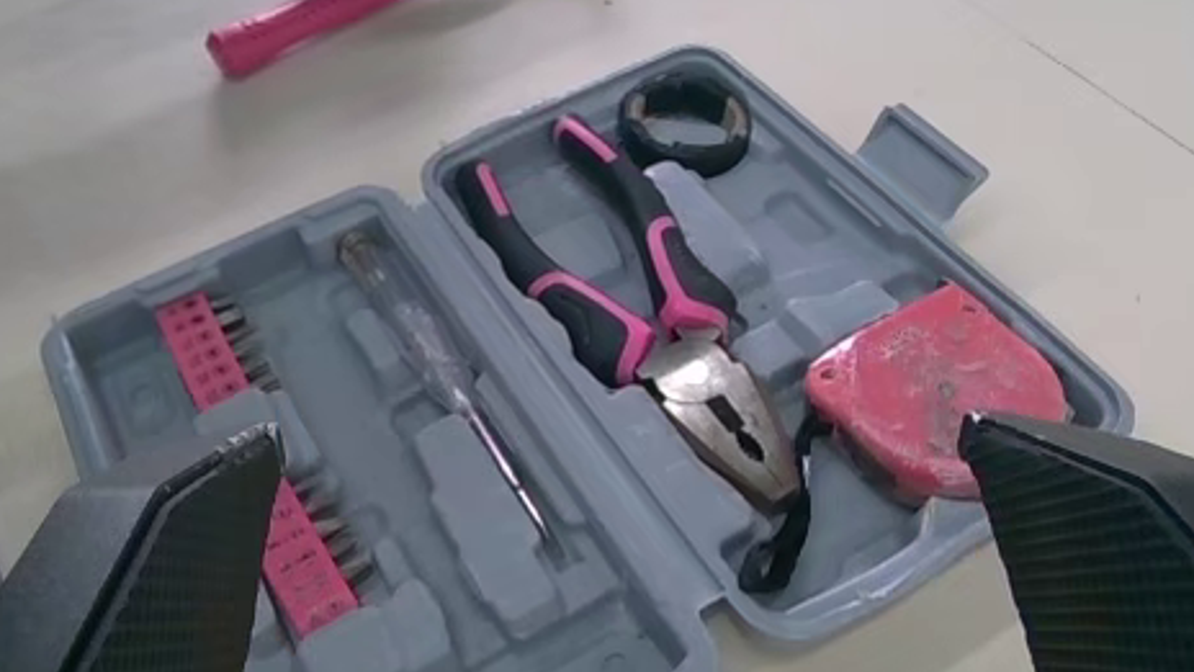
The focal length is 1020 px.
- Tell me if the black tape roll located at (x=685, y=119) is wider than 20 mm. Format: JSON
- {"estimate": true}
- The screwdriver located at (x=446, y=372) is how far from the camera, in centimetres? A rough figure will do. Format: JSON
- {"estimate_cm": 29}
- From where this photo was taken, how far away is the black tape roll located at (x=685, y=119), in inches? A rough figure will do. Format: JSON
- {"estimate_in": 14}
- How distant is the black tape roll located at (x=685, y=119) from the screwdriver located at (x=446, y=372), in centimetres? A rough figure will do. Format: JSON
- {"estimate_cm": 13}
